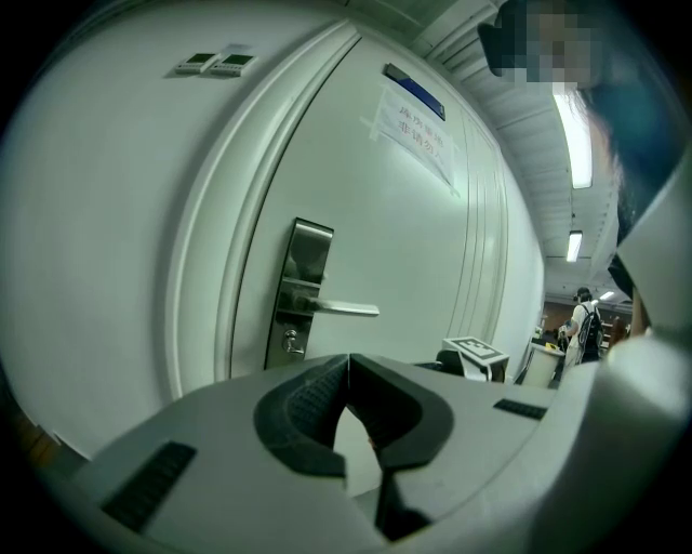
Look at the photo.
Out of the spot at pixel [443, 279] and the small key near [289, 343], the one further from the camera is the spot at pixel [443, 279].
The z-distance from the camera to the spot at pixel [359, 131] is 284 millimeters.
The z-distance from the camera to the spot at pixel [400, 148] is 329 millimeters.
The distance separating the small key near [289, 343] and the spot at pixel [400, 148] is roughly 488 millimeters.
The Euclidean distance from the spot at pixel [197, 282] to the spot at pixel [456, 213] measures 639 millimeters.
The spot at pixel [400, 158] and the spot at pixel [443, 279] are 336 millimeters apart.
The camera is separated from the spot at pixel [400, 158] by 331 millimeters.
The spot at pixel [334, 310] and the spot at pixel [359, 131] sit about 369 millimeters from each other.
